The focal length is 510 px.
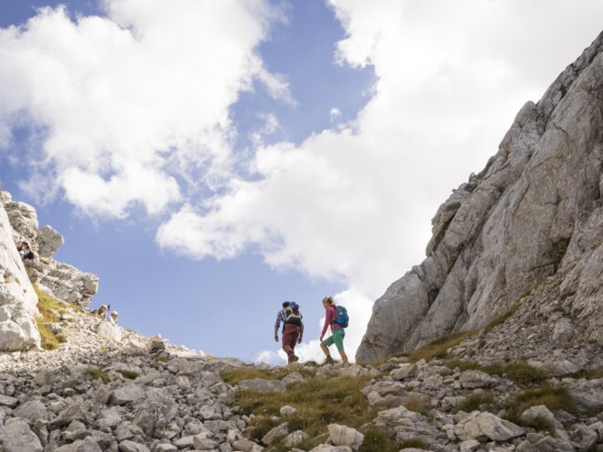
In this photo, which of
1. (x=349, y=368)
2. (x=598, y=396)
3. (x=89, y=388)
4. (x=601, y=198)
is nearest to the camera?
(x=598, y=396)

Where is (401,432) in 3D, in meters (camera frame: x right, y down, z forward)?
(2.67, 5.58, 14.21)

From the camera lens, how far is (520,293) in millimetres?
30198

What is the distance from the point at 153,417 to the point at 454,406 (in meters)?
9.69

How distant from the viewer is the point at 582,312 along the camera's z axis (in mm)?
21842

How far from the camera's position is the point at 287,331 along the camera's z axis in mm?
30409

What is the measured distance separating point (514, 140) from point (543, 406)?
32.7m

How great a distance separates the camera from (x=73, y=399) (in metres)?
18.5

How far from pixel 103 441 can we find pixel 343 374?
1191cm

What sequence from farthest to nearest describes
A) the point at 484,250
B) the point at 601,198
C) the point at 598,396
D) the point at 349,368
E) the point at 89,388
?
1. the point at 484,250
2. the point at 601,198
3. the point at 349,368
4. the point at 89,388
5. the point at 598,396

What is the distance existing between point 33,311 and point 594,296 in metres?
32.3

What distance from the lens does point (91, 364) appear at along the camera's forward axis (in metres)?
25.0

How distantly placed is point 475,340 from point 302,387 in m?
9.30

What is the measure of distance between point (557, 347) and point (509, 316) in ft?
15.3

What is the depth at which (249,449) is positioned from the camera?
1508 cm

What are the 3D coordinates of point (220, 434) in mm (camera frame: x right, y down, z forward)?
(-2644, 6723, 16397)

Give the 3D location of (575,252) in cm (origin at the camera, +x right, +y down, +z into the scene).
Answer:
(1401, 137, 2803)

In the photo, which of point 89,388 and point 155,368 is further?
point 155,368

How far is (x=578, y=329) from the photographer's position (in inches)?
844

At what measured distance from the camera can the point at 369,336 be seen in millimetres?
40746

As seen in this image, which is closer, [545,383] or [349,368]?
[545,383]

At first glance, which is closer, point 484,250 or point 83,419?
point 83,419

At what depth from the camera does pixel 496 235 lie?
3583 cm
